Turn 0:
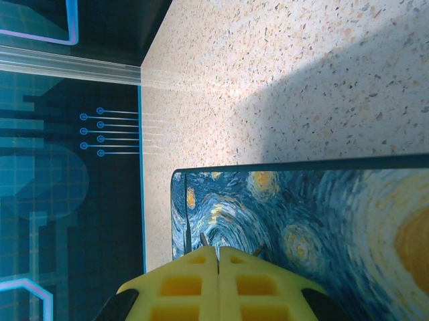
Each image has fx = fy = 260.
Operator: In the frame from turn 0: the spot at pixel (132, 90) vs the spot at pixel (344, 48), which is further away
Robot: the spot at pixel (132, 90)
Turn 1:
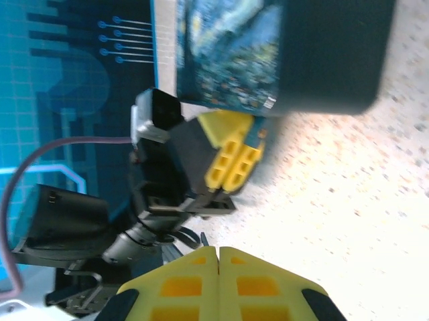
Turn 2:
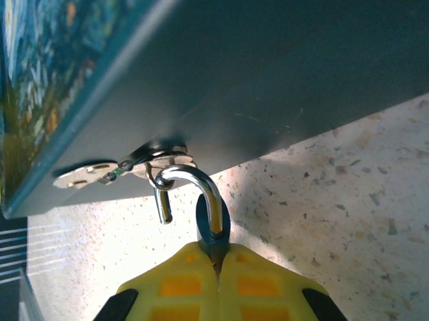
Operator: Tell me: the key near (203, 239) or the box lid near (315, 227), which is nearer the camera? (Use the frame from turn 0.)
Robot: the box lid
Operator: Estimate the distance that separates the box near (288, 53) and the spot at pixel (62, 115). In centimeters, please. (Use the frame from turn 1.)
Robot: 71 cm
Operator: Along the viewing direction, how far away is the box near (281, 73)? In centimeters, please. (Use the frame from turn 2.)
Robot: 5 cm
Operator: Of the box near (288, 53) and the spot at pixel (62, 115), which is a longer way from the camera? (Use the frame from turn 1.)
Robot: the spot at pixel (62, 115)
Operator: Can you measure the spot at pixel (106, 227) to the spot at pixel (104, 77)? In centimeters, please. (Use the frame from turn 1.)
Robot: 60 cm
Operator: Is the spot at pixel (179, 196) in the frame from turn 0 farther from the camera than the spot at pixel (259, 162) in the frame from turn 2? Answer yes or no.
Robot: yes
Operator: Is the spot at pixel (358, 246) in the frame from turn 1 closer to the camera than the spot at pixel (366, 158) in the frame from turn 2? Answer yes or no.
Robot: no
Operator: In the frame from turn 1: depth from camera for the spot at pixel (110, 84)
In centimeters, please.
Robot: 72 cm
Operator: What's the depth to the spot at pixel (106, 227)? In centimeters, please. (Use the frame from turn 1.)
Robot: 24 cm
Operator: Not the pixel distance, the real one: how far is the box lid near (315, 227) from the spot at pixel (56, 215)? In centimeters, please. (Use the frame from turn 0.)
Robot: 68 cm
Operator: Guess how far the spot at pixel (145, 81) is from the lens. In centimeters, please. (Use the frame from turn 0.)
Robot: 60 cm
